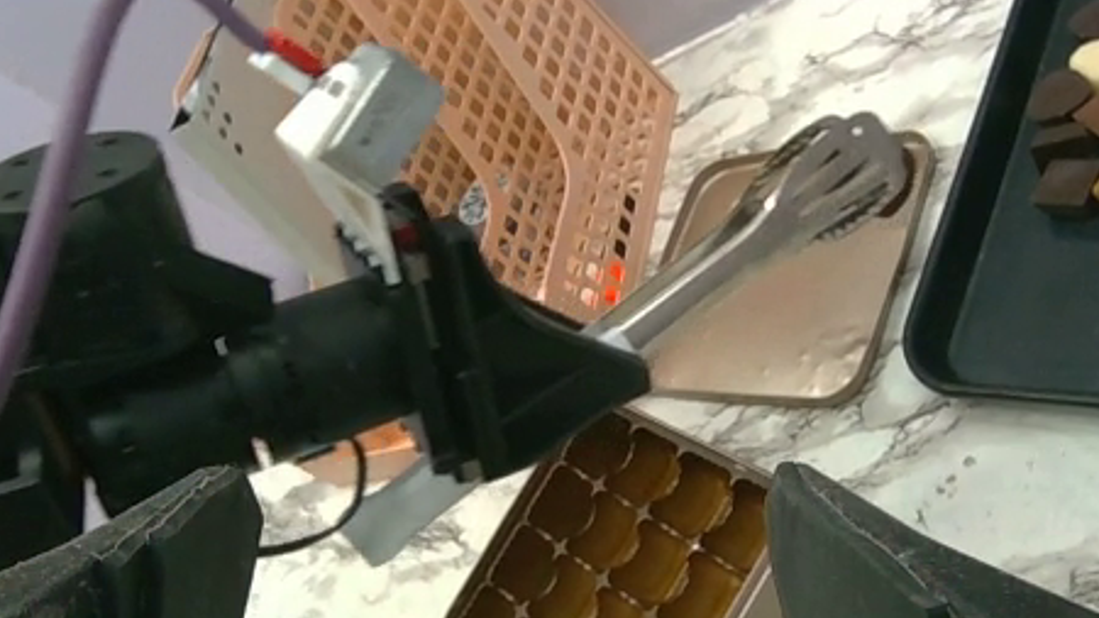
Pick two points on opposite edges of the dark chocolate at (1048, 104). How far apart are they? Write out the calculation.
Actual size ~ 3.3 cm
Edge pixels: (1033, 120), (1078, 75)
Apparent size = sqrt((1078 - 1033)**2 + (120 - 75)**2) = 64 px
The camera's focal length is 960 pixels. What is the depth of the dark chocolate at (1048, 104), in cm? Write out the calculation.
Distance from the camera = focal length * actual size / apparent size = 960 * 3.3 / 64 = 49.5 cm
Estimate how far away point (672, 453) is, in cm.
53.8
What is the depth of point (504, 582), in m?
0.582
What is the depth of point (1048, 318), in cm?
47.1
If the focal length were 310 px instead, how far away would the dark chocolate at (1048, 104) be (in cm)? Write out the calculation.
Distance from the camera = focal length * actual size / apparent size = 310 * 3.3 / 64 = 16.0 cm
